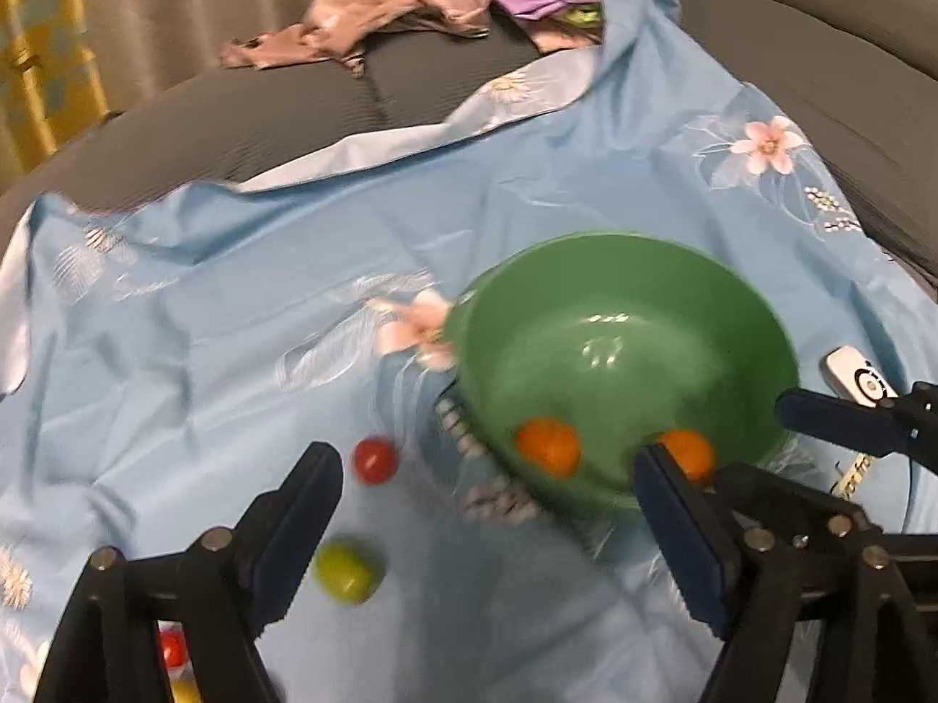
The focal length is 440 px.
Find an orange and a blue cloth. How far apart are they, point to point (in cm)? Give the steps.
Orange: pixel (546, 441), depth ≈ 24.5 cm
Blue cloth: pixel (205, 331), depth ≈ 36.2 cm
Offset in the image plane ≈ 31.5 cm
Depth offset = 36.2 - 24.5 = 11.7 cm
Straight-line distance = sqrt(offset in the image plane^2 + depth offset^2) = sqrt(31.5^2 + 11.7^2) = 33.6 cm
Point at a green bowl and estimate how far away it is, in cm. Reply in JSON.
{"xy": [626, 337], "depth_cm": 33.4}
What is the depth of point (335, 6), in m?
0.453
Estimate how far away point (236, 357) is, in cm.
33.3
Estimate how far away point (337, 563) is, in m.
0.206
